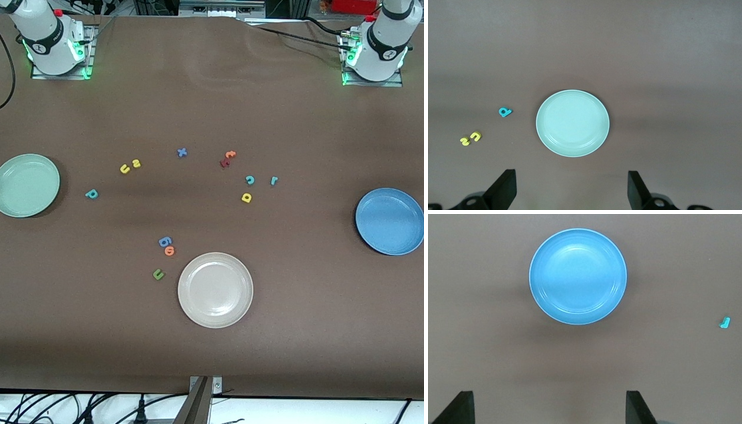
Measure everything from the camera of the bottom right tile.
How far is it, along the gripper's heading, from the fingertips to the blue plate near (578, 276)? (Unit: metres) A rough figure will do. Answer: 0.38
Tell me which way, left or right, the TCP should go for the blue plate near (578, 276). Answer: right
